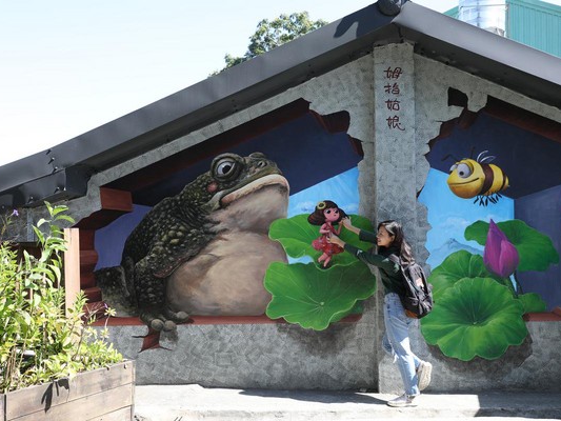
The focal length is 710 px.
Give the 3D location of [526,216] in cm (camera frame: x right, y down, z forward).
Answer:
(249, 6, 717)

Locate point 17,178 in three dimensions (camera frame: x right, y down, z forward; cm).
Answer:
(-253, -31, 686)

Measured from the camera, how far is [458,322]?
281 inches

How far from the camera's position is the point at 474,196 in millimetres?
7194

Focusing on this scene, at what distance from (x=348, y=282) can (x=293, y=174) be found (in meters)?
1.26

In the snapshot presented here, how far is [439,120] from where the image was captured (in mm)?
7157

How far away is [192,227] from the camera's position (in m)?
7.47

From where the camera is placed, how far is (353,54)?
719cm

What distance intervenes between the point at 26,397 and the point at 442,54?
503cm

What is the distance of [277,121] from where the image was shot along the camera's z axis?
7383 millimetres

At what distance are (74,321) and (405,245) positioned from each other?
3.25m

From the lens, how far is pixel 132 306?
24.6 ft

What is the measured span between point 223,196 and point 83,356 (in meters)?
3.22

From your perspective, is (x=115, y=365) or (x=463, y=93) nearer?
(x=115, y=365)

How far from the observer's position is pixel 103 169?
7395 millimetres

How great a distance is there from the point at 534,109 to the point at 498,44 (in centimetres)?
98

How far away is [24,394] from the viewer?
12.6ft

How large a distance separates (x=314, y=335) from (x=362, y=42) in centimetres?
296

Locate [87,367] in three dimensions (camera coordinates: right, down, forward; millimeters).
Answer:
(-1203, 983, 4446)

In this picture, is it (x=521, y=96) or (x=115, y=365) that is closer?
(x=115, y=365)
